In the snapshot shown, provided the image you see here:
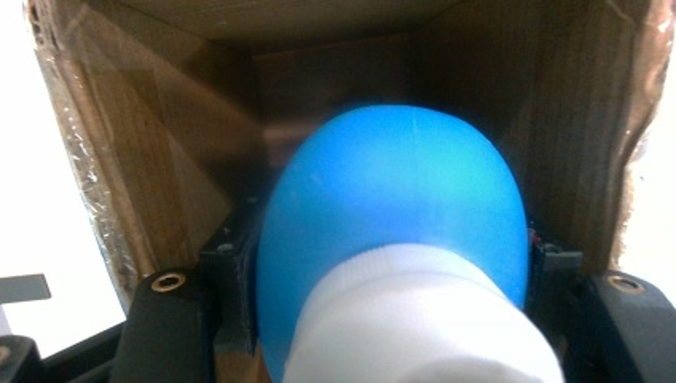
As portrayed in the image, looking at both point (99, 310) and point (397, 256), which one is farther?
point (99, 310)

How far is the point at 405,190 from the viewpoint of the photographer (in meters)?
0.07

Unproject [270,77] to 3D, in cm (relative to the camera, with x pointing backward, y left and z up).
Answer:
(-20.6, 4.0, 6.8)

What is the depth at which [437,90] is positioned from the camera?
0.17m

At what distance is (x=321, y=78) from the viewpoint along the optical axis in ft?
0.68

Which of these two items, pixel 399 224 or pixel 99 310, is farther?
pixel 99 310

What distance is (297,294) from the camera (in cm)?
6.9

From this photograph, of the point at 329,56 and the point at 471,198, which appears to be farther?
the point at 329,56

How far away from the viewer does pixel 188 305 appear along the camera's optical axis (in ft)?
0.20

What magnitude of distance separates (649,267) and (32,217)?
17.63 inches

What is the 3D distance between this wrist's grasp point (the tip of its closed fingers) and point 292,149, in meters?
0.12

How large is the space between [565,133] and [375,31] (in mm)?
119

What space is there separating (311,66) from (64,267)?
0.731 feet

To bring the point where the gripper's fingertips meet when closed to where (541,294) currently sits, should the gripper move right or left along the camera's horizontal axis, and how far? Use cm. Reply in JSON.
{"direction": "right", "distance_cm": 3.2}

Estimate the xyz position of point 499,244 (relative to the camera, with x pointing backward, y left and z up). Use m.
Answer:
(-0.070, -0.033, -0.011)

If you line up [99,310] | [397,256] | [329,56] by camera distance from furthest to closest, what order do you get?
[99,310]
[329,56]
[397,256]

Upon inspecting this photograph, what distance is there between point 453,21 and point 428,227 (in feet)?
0.37

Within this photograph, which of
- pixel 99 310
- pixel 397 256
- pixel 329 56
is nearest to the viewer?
pixel 397 256

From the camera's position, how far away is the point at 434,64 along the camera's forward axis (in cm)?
17.0

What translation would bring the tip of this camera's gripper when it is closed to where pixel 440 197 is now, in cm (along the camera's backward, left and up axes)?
(4.6, -0.9, 0.6)

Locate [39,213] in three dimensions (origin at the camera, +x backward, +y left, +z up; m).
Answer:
(-0.231, 0.201, -0.015)

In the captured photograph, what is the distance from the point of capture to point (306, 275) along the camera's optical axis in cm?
6.8

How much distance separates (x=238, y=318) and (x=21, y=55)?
0.786 feet

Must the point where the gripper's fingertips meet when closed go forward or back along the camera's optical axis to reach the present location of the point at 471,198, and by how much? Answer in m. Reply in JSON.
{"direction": "back", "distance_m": 0.045}

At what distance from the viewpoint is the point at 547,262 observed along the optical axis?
69mm

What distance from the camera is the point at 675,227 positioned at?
0.25m

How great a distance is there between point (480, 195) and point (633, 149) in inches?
1.15
